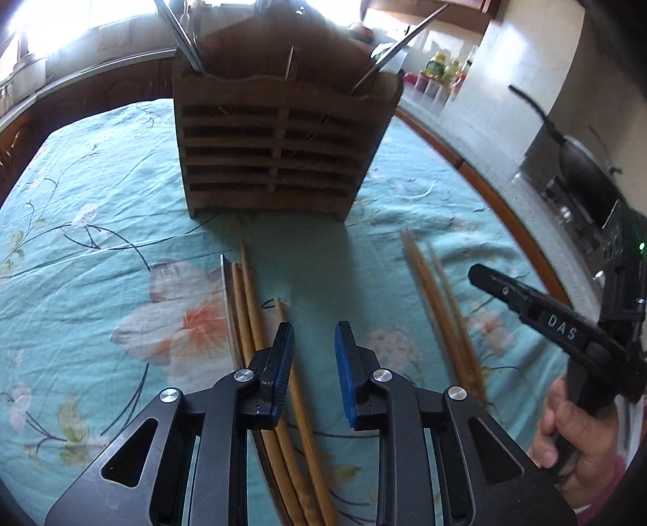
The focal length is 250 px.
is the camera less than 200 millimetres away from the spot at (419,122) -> no
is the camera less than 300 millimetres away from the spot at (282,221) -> yes
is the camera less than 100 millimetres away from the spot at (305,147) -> no
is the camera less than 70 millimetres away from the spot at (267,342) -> no
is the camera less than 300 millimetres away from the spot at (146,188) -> yes
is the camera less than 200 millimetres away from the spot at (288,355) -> yes
